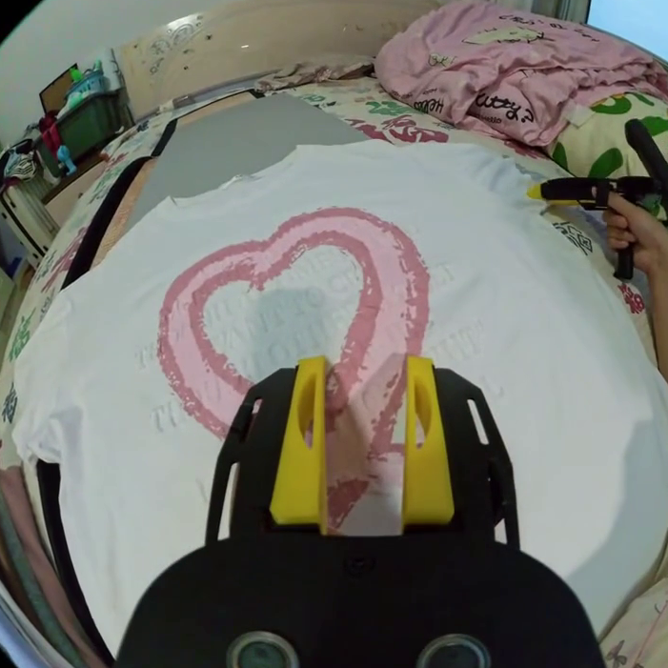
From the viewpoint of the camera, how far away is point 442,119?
501mm

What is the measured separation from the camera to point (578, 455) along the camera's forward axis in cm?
13.0

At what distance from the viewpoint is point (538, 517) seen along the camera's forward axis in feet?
0.379

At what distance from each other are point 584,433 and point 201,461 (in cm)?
28.7

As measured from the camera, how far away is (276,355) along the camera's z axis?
0.200 m

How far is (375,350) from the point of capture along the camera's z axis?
19.4cm

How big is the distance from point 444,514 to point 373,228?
0.262 metres

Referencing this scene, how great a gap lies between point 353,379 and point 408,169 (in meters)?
0.324

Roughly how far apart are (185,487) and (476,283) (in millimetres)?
286

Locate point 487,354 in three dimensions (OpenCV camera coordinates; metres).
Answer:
(0.116, 0.015, 0.181)

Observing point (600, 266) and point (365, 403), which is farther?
point (600, 266)

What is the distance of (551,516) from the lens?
11.4 centimetres

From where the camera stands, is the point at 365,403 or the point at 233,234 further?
the point at 233,234

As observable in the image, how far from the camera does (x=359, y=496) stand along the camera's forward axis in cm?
14.5

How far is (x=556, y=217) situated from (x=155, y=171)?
2.625 ft

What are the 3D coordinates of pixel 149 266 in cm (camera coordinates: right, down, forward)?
(-22.6, -8.4, 28.2)

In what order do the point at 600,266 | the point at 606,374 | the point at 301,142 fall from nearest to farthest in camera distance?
the point at 606,374 < the point at 600,266 < the point at 301,142

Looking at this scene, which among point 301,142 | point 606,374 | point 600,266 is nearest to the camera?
point 606,374

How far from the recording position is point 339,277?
23.2cm

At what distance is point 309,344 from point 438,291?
117 millimetres

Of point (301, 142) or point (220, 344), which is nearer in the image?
point (220, 344)

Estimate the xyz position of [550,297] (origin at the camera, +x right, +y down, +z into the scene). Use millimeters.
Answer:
(207, -39, 204)

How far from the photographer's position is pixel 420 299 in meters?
0.212
